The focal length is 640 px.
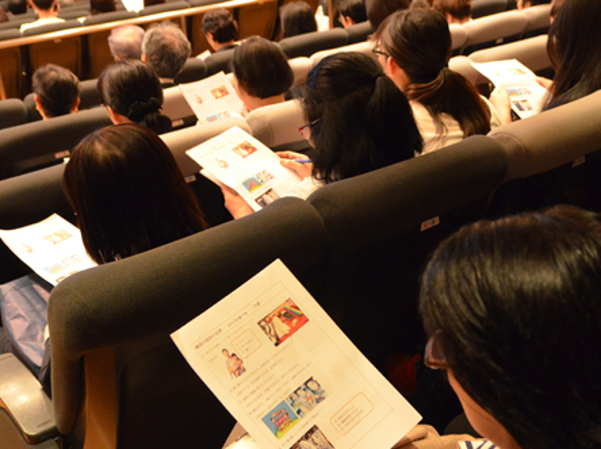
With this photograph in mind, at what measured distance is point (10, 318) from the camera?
4.83 feet

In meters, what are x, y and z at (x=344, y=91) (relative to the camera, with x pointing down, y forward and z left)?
(-0.33, 1.62, -0.11)

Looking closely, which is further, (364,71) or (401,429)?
(364,71)

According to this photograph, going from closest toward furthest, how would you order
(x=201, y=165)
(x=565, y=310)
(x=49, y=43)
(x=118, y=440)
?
(x=565, y=310) → (x=118, y=440) → (x=201, y=165) → (x=49, y=43)

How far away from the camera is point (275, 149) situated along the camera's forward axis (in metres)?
2.13

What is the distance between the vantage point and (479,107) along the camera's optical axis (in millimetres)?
2052

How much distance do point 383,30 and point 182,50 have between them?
3.94 feet

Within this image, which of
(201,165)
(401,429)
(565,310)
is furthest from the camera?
(201,165)

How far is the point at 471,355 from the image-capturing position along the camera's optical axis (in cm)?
67

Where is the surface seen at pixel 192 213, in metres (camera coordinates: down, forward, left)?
(-0.03, 1.41, 0.24)

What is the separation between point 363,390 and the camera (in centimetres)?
98

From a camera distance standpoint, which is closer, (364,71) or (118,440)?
(118,440)

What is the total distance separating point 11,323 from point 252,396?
79 cm

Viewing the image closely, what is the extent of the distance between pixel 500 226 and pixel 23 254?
115 cm

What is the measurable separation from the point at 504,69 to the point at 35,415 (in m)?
2.04

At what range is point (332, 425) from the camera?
951 mm

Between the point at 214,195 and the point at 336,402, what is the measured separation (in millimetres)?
1243

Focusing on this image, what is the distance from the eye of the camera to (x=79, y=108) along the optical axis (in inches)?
121

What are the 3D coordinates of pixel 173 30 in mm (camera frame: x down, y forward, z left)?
(-936, 3110, 611)

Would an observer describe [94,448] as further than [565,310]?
Yes

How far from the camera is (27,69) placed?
484 centimetres

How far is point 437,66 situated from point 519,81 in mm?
511

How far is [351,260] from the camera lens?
1.31 metres
